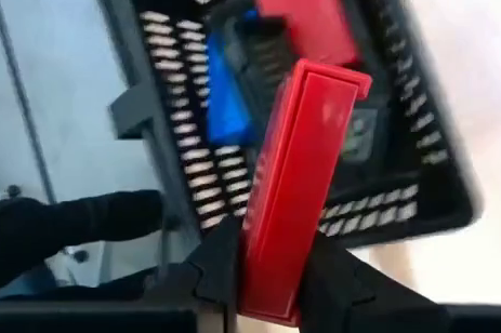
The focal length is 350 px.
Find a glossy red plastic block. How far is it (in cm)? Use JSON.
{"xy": [320, 93], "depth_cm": 7.2}
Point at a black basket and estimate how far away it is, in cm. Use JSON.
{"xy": [411, 202], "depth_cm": 13.1}
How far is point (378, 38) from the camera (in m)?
0.156
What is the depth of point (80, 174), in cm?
154.0
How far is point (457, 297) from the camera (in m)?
0.157
